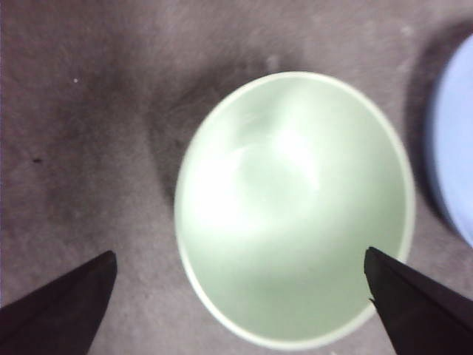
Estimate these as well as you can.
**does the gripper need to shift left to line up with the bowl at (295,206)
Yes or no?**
no

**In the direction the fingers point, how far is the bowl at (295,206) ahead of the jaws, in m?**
0.099 metres

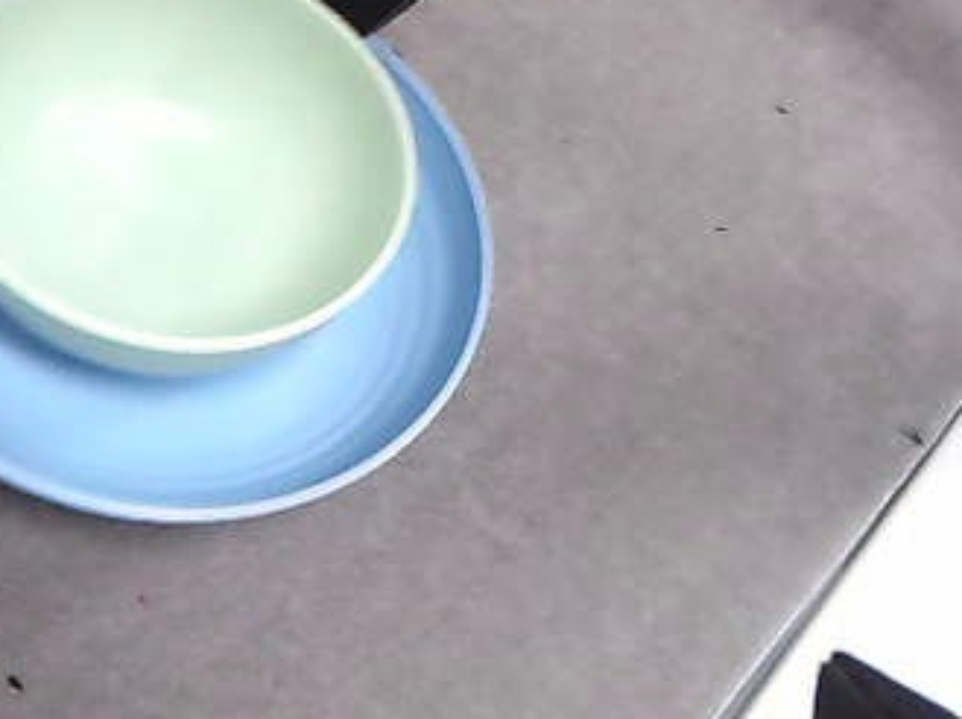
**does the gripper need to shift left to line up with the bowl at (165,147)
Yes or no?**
yes

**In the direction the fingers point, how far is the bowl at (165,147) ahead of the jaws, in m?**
0.345 metres

